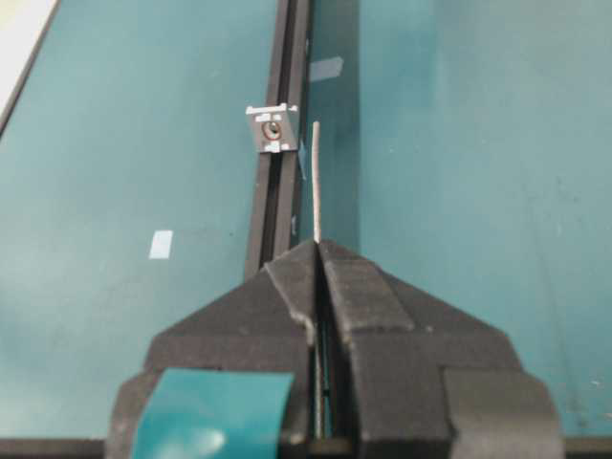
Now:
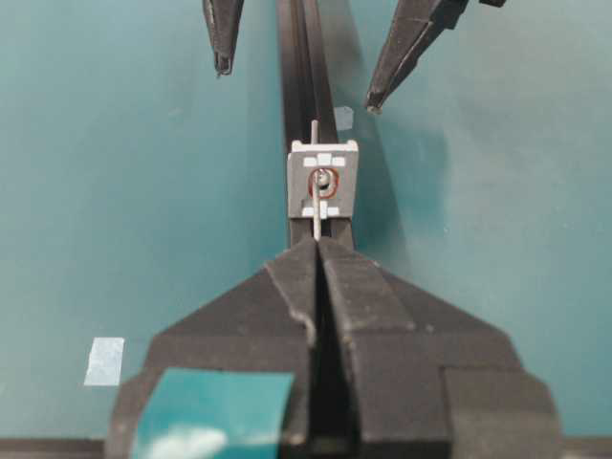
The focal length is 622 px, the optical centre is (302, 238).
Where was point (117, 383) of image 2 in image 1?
[166, 257]
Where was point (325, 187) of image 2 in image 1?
[276, 132]
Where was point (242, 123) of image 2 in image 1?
[261, 83]
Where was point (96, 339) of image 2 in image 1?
[156, 232]
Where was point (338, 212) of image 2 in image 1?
[288, 147]
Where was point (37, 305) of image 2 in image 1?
[124, 213]
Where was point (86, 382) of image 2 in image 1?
[149, 257]
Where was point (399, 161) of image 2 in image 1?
[369, 103]
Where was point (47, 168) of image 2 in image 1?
[132, 125]
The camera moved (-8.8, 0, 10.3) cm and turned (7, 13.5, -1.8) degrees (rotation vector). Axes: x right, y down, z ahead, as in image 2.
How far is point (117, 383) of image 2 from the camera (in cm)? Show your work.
Same point in image 1: (166, 257)
Lens distortion: small
Without the rotation = (166, 257) rotated by (-7, -13.5, 1.8) degrees = (-4, 332)
Disparity in x = -4 - 117 = -121 px
Pixels from centre = -4 - 302 = -306 px
Depth = (focal length * move right - pixels from centre * move ahead) / disparity = (622 * (-8.8) - (-306) * 10.3) / (-121) = (-5473.6 - (-3151.8)) / (-121) = -2321.8 / (-121) = 19.2 cm
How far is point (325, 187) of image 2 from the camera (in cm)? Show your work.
Same point in image 1: (276, 132)
Lens distortion: small
Without the rotation = (276, 132) rotated by (-7, -13.5, 1.8) degrees = (128, 204)
Disparity in x = 128 - 325 = -197 px
Pixels from centre = 128 - 302 = -174 px
Depth = (focal length * move right - pixels from centre * move ahead) / disparity = (622 * (-8.8) - (-174) * 10.3) / (-197) = (-5473.6 - (-1792.2)) / (-197) = -3681.4 / (-197) = 18.7 cm
